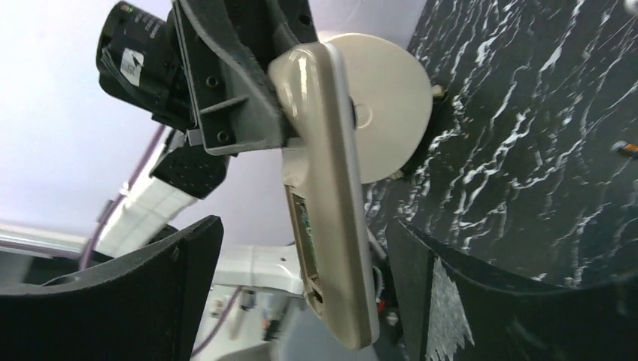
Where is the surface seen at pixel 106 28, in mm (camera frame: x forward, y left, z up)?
(219, 145, 106)

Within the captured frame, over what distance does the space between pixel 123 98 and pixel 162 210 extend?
14.2 cm

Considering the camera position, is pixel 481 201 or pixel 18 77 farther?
pixel 18 77

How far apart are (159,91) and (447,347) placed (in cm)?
25.0

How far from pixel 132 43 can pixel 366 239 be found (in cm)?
21.3

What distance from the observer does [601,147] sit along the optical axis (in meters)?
0.29

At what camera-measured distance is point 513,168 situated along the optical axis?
375mm

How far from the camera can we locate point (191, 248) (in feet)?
0.36

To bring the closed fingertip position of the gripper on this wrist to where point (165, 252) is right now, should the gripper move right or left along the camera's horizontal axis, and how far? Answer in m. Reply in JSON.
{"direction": "left", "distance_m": 0.038}

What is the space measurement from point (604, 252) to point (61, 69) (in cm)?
85.6

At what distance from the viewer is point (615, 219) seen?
0.27m

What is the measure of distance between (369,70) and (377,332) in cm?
40.4

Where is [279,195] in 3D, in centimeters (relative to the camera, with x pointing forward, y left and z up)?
(80.8, 9.9, -3.0)

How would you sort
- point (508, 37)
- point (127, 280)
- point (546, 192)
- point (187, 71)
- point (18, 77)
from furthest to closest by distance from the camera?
point (18, 77) → point (508, 37) → point (546, 192) → point (187, 71) → point (127, 280)

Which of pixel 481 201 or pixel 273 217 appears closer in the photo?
pixel 481 201

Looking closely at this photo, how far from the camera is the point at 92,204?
0.72 m

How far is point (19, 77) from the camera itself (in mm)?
608

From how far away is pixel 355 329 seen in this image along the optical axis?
13.8 cm

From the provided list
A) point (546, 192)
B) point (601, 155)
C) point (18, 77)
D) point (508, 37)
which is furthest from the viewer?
point (18, 77)

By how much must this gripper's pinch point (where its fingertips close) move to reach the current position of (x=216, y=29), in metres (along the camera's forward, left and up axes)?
(0.004, 0.041, 0.091)

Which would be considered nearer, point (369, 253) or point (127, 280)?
point (127, 280)

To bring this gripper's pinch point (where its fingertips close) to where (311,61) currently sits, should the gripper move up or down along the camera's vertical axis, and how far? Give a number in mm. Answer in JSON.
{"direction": "up", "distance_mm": 60}

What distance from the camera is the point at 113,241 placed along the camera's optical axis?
0.39 metres

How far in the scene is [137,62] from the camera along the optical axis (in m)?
0.23

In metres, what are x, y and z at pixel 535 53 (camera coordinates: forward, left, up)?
(0.388, -0.259, 0.156)

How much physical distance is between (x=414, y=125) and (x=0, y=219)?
87.8 cm

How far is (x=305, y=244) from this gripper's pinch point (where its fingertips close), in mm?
11
